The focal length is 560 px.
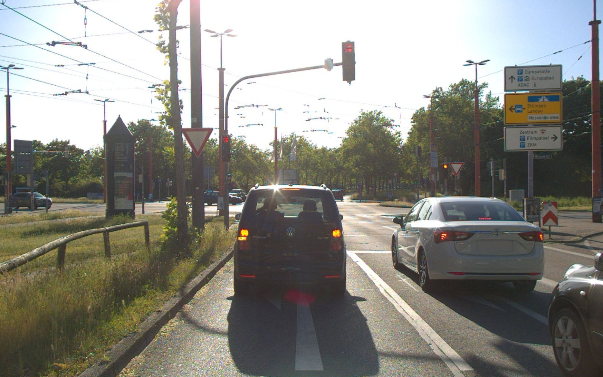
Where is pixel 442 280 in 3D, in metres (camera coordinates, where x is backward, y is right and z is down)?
(-8.79, 2.21, 1.38)

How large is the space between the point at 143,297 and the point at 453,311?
4.08m

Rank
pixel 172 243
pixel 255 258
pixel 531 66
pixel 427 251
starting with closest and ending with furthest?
pixel 255 258
pixel 427 251
pixel 172 243
pixel 531 66

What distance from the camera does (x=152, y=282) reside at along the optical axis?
27.5ft

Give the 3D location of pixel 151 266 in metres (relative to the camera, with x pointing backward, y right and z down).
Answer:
(-9.24, -2.49, 1.23)

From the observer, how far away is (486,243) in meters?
8.25

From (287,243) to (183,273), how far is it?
7.56ft

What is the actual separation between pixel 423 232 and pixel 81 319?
5469 mm

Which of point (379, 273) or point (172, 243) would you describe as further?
point (172, 243)

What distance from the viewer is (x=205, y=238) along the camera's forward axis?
44.1 ft

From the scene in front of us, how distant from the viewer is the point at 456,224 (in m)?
8.40

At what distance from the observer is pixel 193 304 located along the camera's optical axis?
295 inches

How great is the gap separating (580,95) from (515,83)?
1934 inches

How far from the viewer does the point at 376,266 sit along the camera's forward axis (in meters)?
11.7

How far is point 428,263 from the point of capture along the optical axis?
9124 millimetres

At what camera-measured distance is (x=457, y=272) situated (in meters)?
8.19

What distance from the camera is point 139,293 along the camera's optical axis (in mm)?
7368

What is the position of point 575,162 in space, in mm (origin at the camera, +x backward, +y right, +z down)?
(-65621, 32078, -2889)

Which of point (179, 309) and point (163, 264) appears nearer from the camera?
point (179, 309)

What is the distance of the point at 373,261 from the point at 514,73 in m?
13.4

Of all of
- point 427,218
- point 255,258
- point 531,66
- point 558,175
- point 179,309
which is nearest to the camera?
point 179,309

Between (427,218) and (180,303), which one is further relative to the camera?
(427,218)

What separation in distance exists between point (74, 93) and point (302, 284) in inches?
648
